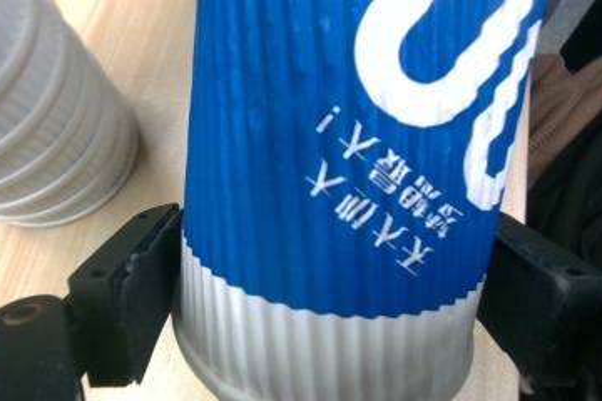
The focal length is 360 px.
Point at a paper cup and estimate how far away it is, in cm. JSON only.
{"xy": [358, 96], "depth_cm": 4.8}
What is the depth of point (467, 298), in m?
0.065
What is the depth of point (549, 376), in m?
0.064
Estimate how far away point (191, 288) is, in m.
0.071
